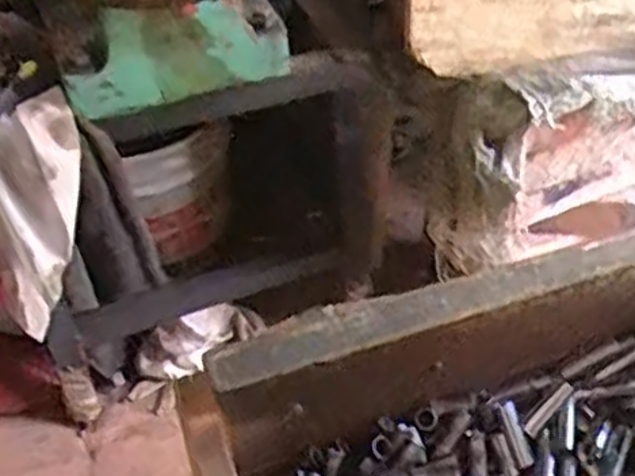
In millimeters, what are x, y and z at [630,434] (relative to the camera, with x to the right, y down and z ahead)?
(175, 111, 473)

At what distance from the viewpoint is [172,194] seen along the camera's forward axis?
1051mm

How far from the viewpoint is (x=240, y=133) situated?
1002mm

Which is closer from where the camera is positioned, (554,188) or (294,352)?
(294,352)

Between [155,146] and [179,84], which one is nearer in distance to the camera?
[179,84]

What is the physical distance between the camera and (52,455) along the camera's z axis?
1017 millimetres

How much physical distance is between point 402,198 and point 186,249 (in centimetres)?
34.7

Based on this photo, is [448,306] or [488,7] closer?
[448,306]

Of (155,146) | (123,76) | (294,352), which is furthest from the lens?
(155,146)

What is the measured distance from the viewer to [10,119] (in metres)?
0.800

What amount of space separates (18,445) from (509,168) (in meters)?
0.643

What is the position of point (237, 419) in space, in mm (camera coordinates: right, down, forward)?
(-39, 89, 426)

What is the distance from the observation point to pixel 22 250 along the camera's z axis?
0.860 m

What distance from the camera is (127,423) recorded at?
1.046m

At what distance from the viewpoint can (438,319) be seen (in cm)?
42.2

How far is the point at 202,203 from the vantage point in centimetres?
109.2

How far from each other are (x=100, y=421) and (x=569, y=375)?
0.707 metres

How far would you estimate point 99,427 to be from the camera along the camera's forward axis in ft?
3.422

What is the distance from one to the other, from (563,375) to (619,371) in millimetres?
32

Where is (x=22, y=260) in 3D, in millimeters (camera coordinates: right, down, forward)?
(-288, 22, 870)

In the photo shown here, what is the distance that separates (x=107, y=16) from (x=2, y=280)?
0.987ft

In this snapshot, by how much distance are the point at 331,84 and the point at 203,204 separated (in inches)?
10.60

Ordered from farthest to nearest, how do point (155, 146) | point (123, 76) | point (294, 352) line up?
point (155, 146) > point (123, 76) > point (294, 352)
